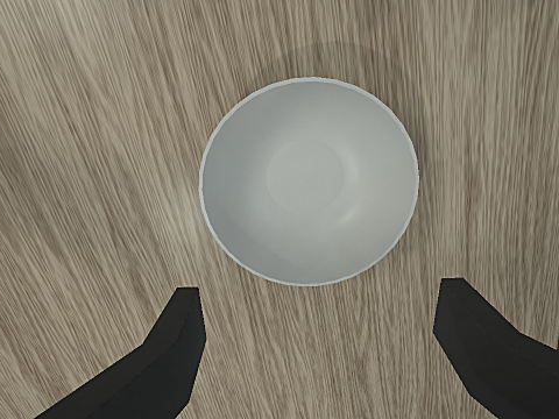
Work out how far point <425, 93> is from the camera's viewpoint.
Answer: About 30.0 centimetres.
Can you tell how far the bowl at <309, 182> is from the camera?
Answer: Approximately 32.9 centimetres.
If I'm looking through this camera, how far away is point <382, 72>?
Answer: 29.5 centimetres.
